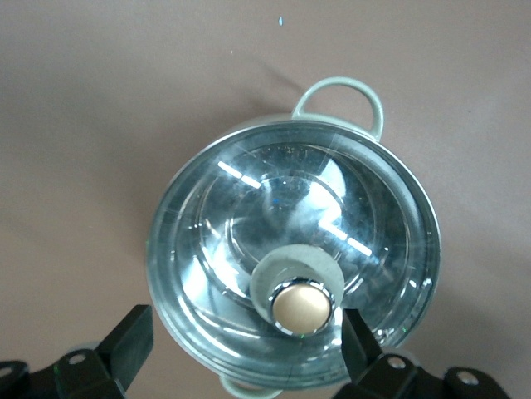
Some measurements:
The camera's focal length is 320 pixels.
**Question:** How far forward must the end effector still travel before its fingertips draw even with the tan knob?
**Answer:** 1.5 inches

**Question:** How far forward must the end effector still travel before its fingertips draw even with the lid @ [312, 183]?
**Answer:** 7.2 inches

**Question:** From the jaws, how far left or right is the tan knob?
**Answer:** 1.2 inches right

**Question:** How big is the sideways gap from the hand to the lid, and which way?
**Answer:** 2.2 inches right

